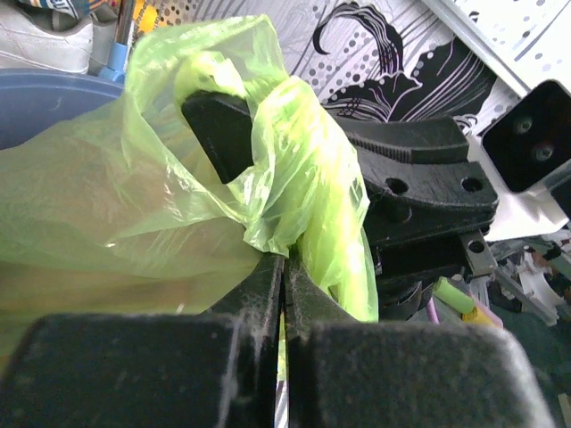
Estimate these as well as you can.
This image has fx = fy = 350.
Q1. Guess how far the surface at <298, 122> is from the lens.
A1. 5.2 in

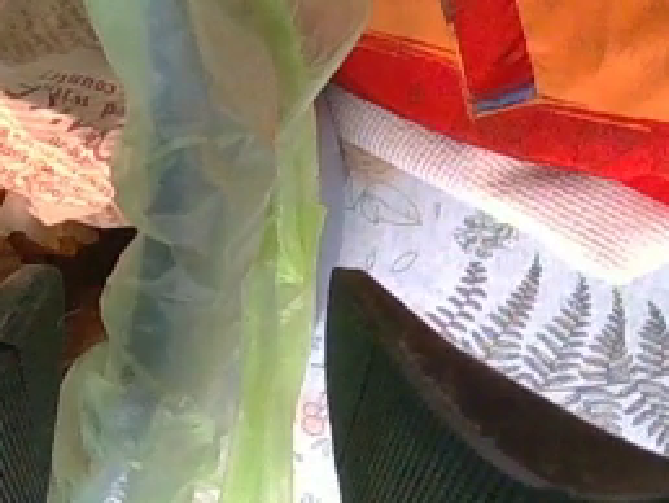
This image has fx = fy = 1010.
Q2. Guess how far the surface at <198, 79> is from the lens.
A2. 5.6 in

